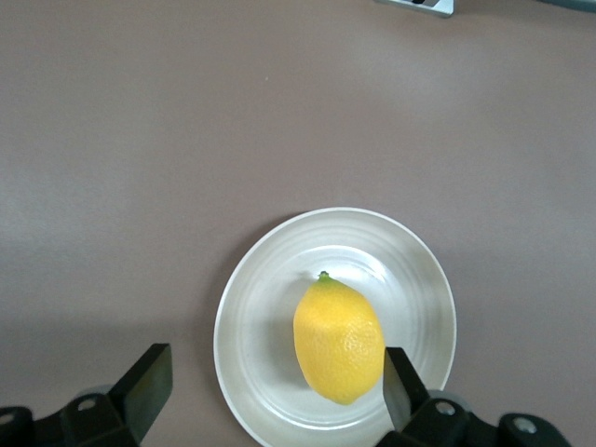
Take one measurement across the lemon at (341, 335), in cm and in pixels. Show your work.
Real size ≈ 7.2 cm
Endpoints: (310, 386), (365, 298)
Apparent size = sqrt((365 - 310)^2 + (386 - 298)^2) = 104 px
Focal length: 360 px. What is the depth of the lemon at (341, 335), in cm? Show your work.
Depth = focal length * real size / apparent size = 360 * 7.2 / 104 = 24.9 cm
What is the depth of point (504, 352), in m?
0.342
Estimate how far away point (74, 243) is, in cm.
25.7
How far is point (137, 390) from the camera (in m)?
0.121
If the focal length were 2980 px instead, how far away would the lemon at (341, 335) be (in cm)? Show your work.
Depth = focal length * real size / apparent size = 2980 * 7.2 / 104 = 206.3 cm
